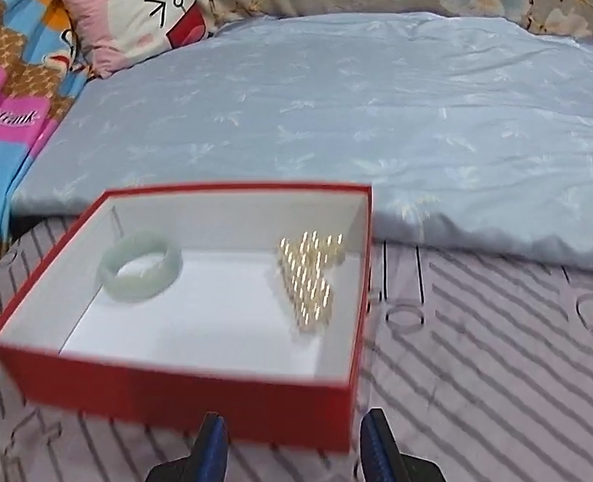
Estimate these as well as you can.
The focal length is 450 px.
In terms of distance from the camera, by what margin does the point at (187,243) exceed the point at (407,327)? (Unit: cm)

9.1 cm

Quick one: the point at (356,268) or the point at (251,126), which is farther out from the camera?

the point at (251,126)

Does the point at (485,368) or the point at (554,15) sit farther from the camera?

the point at (554,15)

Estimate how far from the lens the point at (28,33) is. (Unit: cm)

67.3 cm

